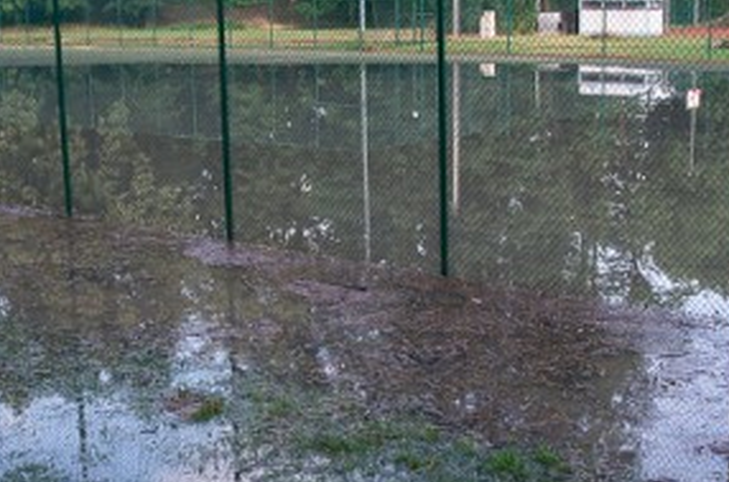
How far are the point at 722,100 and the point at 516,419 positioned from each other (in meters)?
16.7

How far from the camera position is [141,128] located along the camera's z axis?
18650 mm

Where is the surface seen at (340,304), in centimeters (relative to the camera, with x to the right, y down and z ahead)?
(-16, 40, 800)

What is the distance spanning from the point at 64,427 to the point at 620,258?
4.95 metres

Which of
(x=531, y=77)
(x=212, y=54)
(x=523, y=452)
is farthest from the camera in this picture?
(x=212, y=54)

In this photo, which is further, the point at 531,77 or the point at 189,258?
the point at 531,77

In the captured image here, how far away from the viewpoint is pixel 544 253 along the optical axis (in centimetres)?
963

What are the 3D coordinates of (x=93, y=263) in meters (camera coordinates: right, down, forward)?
(-2.02, 0.17, 9.35)

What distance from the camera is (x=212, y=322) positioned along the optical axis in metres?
7.69

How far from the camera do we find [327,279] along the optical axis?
871cm

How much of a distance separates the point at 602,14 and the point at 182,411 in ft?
88.5

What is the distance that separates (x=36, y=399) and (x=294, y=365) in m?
1.36

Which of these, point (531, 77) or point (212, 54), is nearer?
point (531, 77)

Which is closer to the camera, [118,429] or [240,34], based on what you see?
[118,429]

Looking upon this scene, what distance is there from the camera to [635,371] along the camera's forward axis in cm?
657

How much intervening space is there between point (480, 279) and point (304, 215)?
306 cm

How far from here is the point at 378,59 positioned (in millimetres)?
32366

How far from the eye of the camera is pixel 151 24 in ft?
128

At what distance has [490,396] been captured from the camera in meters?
6.22

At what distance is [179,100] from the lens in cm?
2287

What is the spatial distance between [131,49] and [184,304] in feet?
101

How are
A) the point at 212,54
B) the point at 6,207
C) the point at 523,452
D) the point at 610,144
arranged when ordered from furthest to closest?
the point at 212,54, the point at 610,144, the point at 6,207, the point at 523,452

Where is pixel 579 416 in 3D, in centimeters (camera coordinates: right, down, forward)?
(100, 82, 590)
